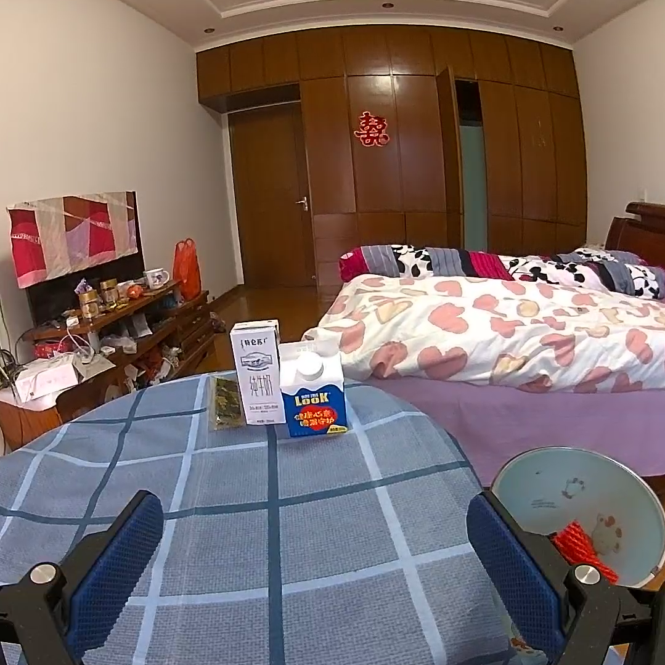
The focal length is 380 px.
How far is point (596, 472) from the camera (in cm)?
37.2
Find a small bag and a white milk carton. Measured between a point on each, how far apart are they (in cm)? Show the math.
Small bag: pixel (185, 257), depth ≈ 206.9 cm
White milk carton: pixel (253, 338), depth ≈ 44.2 cm
Gap across the image ≈ 99.7 cm
Depth gap = 206.9 - 44.2 = 162.7 cm
Total distance = √(gap across the image² + depth gap²) = √(99.7² + 162.7²) = 190.8 cm
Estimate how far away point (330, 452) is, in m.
0.427
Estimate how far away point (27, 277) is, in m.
1.185
